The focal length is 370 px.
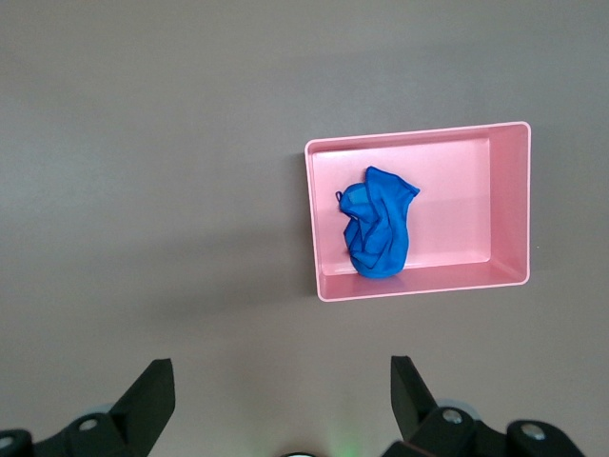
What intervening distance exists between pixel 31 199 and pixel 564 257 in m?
0.94

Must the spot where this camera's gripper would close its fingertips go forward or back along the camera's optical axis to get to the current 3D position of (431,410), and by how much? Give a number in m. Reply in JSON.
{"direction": "back", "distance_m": 0.050}

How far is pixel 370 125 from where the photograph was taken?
2.000ft

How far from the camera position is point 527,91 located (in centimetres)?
59.7

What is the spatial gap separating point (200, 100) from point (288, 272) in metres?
0.33

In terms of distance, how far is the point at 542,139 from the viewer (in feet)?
2.00

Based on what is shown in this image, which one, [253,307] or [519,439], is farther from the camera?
[253,307]

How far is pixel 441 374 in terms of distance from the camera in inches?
27.12

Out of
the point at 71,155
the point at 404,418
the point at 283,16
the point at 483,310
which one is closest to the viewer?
the point at 404,418

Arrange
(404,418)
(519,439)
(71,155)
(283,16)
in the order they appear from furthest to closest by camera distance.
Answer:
(71,155) > (283,16) > (404,418) > (519,439)

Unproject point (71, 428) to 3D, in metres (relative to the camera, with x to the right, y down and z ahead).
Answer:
(-0.067, 0.056, 0.103)

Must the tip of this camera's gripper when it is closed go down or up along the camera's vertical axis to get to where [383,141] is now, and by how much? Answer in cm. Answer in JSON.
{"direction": "up", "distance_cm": 20.0}

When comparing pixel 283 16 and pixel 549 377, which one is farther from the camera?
pixel 549 377

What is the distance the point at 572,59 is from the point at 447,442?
2.330ft

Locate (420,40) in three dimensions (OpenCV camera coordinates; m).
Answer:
(0.181, -0.303, 0.585)

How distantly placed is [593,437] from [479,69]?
72.7 centimetres

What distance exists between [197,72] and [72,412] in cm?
68.3

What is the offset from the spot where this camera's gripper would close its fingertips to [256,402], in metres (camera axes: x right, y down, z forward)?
(-0.086, 0.271, 0.540)

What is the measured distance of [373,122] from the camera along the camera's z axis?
609 mm

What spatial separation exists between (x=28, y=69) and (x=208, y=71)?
29.8 cm

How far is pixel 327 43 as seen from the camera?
587mm

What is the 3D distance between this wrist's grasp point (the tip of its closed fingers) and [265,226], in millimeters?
487

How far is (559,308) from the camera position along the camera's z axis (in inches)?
26.11

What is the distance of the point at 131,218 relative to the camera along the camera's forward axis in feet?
2.10

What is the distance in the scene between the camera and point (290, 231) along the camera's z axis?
643mm

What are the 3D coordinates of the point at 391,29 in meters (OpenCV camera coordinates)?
(0.135, -0.319, 0.582)

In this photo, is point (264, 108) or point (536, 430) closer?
point (536, 430)
